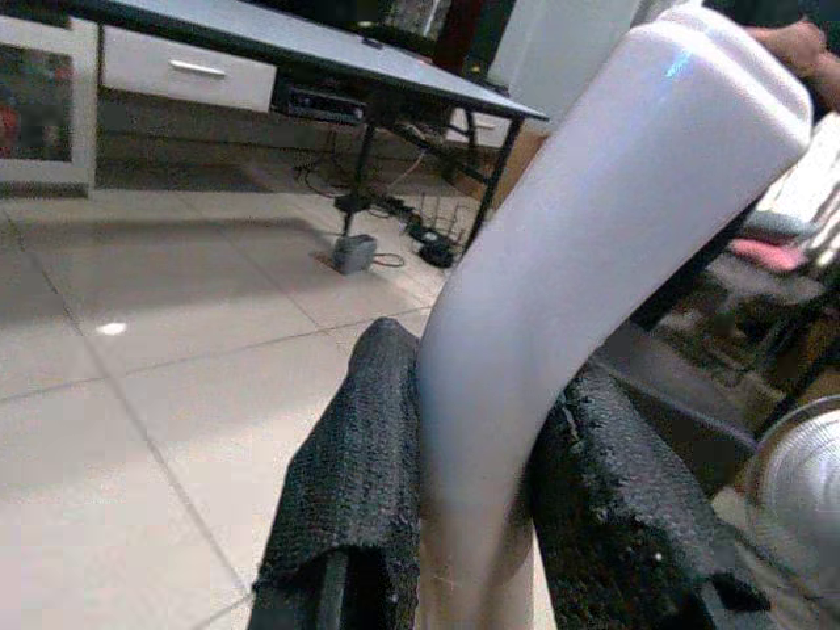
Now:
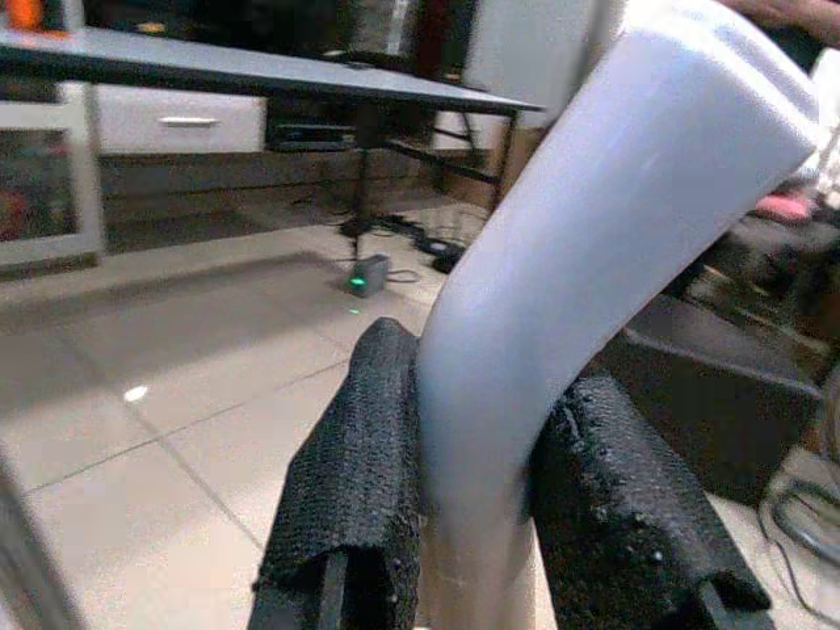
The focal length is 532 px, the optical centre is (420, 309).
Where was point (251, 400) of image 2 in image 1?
[211, 356]
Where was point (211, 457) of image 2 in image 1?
[161, 404]
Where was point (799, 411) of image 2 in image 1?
[735, 457]
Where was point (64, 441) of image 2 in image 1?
[18, 365]
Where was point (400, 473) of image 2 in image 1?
on the gripper
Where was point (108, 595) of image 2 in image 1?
[32, 520]
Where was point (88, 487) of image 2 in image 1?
[33, 414]
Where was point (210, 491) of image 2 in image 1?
[153, 437]
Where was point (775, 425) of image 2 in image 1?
[708, 464]
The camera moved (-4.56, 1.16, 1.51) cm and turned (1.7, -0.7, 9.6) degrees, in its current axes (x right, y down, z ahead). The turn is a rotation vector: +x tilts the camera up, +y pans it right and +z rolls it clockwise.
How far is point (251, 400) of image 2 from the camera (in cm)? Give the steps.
In image 1: (211, 356)
Lens distortion: small
Without the rotation = (211, 356) rotated by (-1.7, 0.7, -9.6) degrees = (230, 405)
Shift in x = 230 - 251 = -21 px
Pixels from centre = 230 - 420 = -190 px
Depth = (focal length · move right - pixels from centre · move ahead) / shift = (532 · (-4.56) - (-190) · 1.51) / (-21) = (-2425.92 - (-286.9)) / (-21) = -2139.02 / (-21) = 101.9 cm
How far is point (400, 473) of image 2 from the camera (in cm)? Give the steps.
In image 1: it moves with the camera, so can't triangulate
Depth by eye ≈ 5.9 cm
